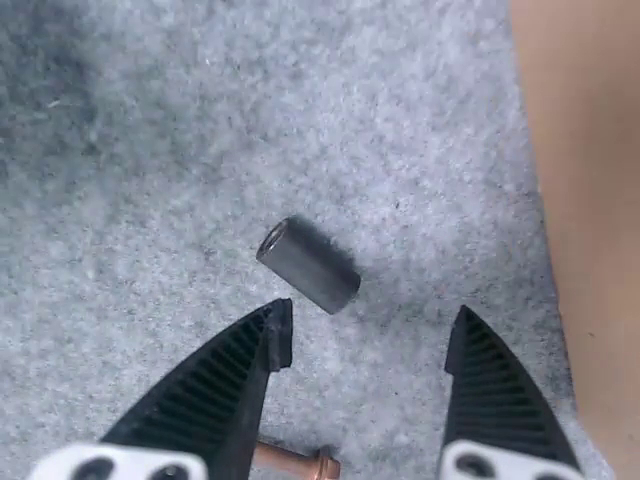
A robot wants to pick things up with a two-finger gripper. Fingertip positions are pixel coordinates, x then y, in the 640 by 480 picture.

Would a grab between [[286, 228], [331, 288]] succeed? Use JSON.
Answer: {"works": false, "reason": "too_narrow"}

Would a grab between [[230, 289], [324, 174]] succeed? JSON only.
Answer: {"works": true}

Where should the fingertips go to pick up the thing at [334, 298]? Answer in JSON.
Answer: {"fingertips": [[275, 297], [346, 219]]}

